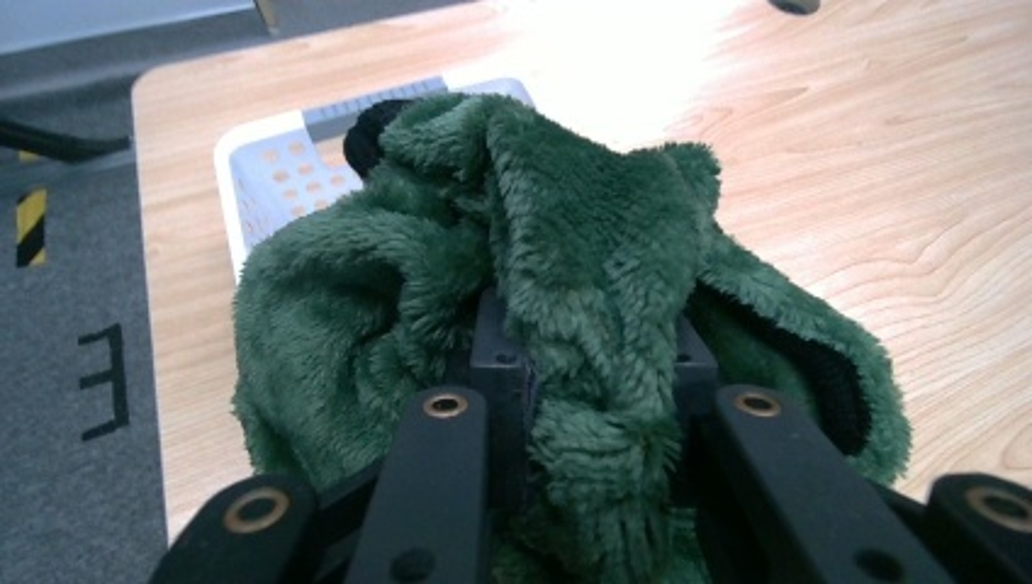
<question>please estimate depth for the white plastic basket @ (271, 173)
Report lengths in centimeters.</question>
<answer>About 29.0 centimetres</answer>
